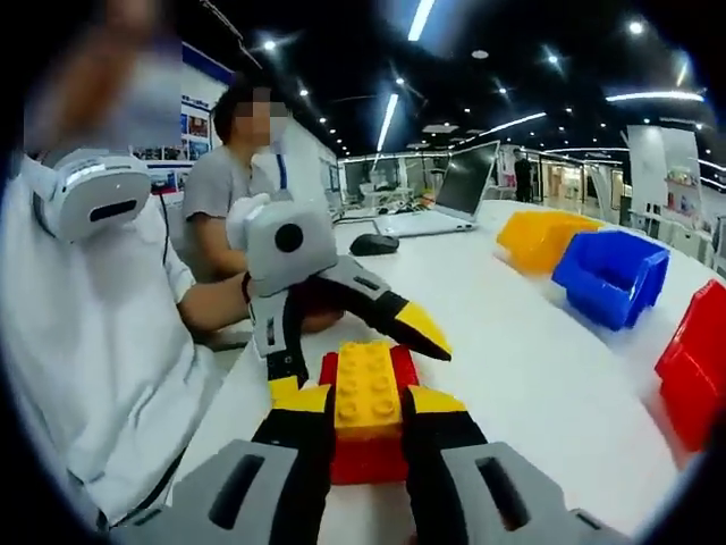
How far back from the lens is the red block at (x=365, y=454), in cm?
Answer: 8.2 cm
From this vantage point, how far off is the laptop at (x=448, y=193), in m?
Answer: 0.769 m
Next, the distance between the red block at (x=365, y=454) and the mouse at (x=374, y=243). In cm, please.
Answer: 40.7 cm
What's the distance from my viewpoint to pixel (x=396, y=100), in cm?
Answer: 355.2 cm
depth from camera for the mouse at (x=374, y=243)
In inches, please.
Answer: 18.3 in
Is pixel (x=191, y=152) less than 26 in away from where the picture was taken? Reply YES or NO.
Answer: NO
